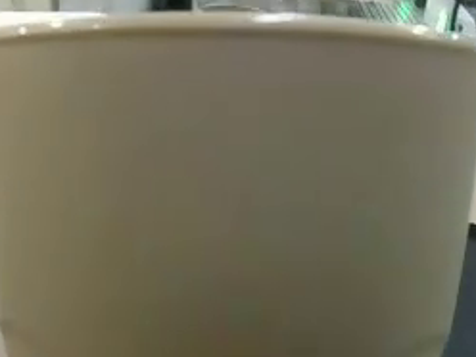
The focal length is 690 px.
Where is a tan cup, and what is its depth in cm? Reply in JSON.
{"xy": [229, 198], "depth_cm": 6.5}
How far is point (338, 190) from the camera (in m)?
0.066
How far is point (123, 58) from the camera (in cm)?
6.1
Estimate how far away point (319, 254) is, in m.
0.068
